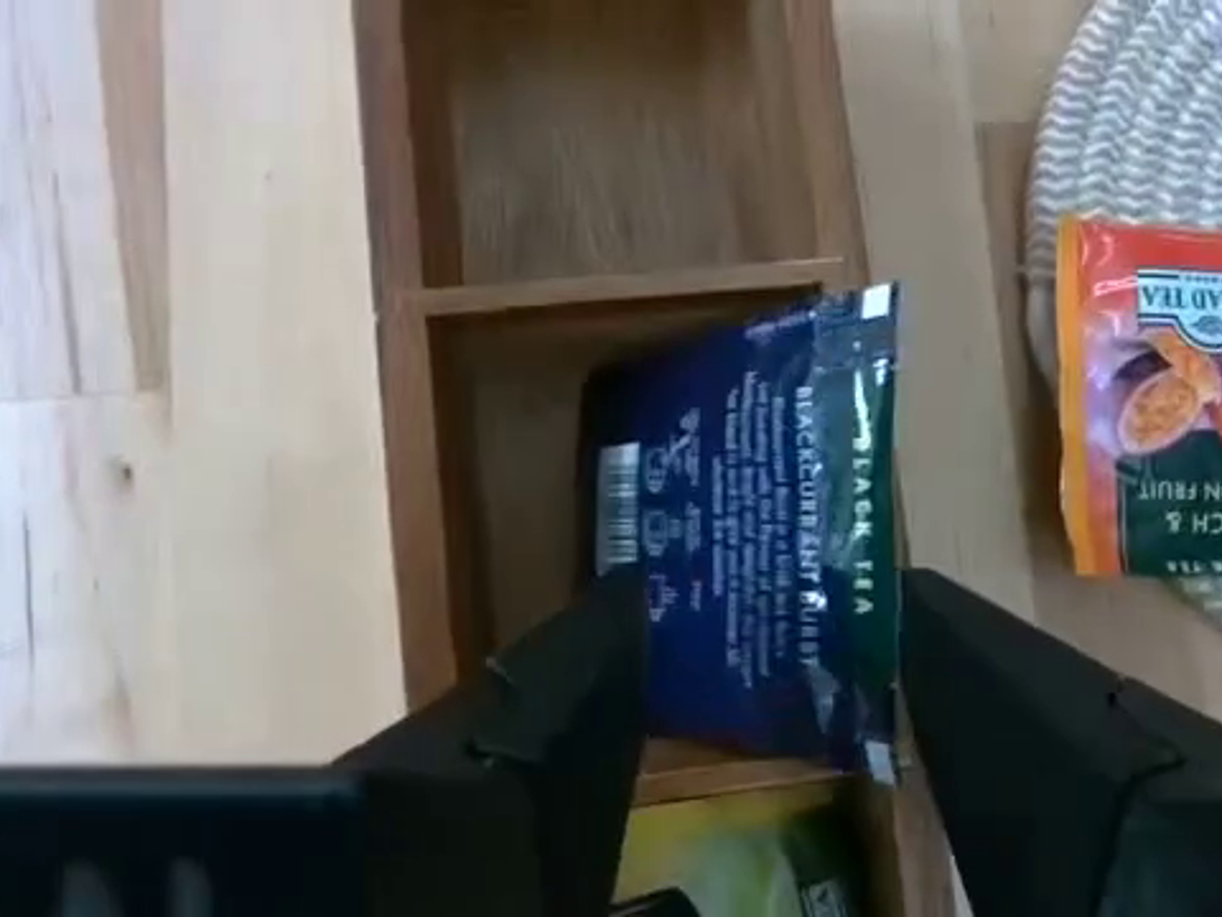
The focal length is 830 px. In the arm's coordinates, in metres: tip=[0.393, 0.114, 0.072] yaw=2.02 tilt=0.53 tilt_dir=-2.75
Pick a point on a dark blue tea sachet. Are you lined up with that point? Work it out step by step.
Dark blue tea sachet: at (749, 538)
Where the gripper would land: (784, 610)
Offset right in the picture ≈ -0.005 m
Offset up in the picture ≈ 0.011 m
Picture right, in the arm's axes = (cos(yaw), sin(yaw)) = (cos(2.02), sin(2.02)) = (-0.434, 0.901)
Picture up, in the arm's axes = (-sin(yaw), cos(yaw)) = (-0.901, -0.434)
Move = offset right · picture right + offset up · picture up = -0.005 · (-0.434, 0.901) + 0.011 · (-0.901, -0.434) = (-0.008, -0.009) m
New position = tip + move = (0.393, 0.114) + (-0.008, -0.009) = (0.385, 0.105) m
Length of the move = √((-0.008)² + (-0.009)²) = 0.012 m
Lined up (within 0.02 m)? 0.012 < 0.02, so yes
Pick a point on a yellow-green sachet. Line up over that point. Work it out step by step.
Yellow-green sachet: at (724, 869)
Where the gripper would land: (784, 610)
Offset right in the picture ≈ -0.009 m
Offset up in the picture ≈ -0.037 m
Picture right, in the arm's axes = (cos(yaw), sin(yaw)) = (cos(2.02), sin(2.02)) = (-0.434, 0.901)
Picture up, in the arm's axes = (-sin(yaw), cos(yaw)) = (-0.901, -0.434)
Move = offset right · picture right + offset up · picture up = -0.009 · (-0.434, 0.901) + (-0.037) · (-0.901, -0.434) = (0.037, 0.008) m
New position = tip + move = (0.393, 0.114) + (0.037, 0.008) = (0.430, 0.122) m
Length of the move = √(0.037² + 0.008²) = 0.038 m
Already lined up (within 0.02 m)? 0.038 ≥ 0.02, so no
